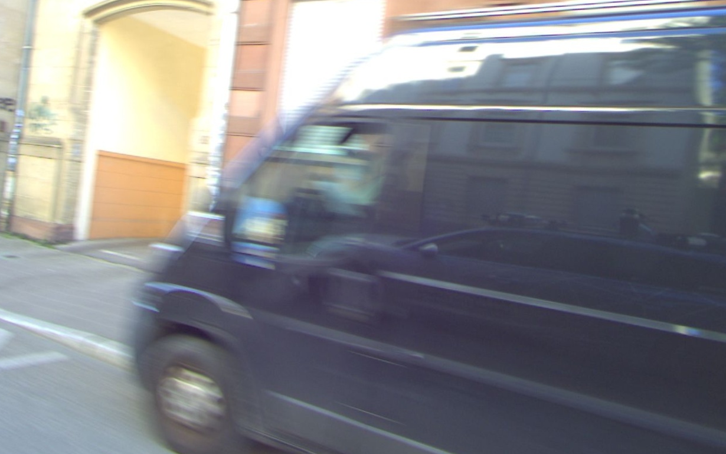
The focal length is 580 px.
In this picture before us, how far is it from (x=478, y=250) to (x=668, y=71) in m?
0.92

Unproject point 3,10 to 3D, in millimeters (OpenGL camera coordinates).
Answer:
(-6265, 3630, -9411)

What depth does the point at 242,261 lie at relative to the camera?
3.06 m

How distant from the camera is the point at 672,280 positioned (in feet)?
7.13

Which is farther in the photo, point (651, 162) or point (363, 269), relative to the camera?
point (363, 269)

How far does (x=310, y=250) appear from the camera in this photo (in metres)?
2.90

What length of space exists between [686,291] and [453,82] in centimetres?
115

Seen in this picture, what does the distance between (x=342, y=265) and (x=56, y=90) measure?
8.96 m

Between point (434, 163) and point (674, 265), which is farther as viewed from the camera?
point (434, 163)

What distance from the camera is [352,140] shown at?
371 cm

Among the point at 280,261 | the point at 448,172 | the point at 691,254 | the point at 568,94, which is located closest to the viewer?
the point at 691,254

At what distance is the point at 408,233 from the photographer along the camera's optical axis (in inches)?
103

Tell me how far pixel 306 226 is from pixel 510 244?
48.7 inches

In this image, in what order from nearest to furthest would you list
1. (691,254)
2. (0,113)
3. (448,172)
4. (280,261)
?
(691,254)
(448,172)
(280,261)
(0,113)

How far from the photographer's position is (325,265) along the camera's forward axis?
2.81 metres

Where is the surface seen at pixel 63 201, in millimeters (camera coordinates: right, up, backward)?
(-5123, 424, -9491)

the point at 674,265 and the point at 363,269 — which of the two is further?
the point at 363,269

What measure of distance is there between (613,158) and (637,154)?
81mm

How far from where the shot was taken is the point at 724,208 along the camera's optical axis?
83.0 inches

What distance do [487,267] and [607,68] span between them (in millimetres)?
866

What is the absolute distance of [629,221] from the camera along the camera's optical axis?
223 centimetres

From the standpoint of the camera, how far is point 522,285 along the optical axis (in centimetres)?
237

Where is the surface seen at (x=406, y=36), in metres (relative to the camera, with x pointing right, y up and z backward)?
(0.19, 0.83, -2.64)
